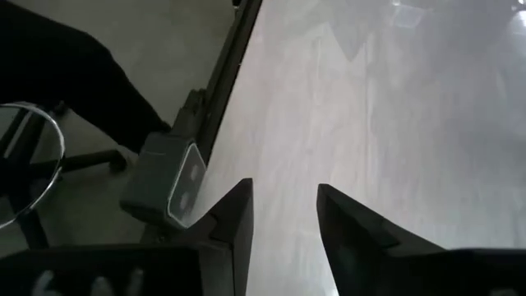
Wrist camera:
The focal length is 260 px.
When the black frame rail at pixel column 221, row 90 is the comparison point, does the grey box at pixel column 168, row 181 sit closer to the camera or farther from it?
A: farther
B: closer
B
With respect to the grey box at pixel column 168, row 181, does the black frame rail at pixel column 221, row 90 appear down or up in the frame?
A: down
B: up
B
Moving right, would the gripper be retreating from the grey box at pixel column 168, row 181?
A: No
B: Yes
B
